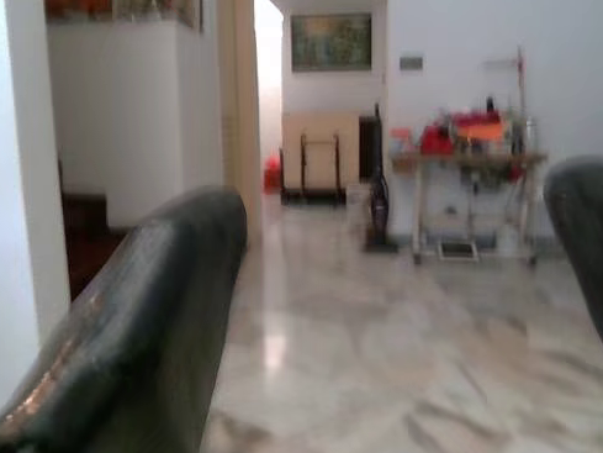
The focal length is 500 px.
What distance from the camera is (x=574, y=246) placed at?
0.09 meters

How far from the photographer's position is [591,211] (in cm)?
8.1

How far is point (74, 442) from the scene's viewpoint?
0.06 m

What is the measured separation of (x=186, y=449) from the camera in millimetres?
79
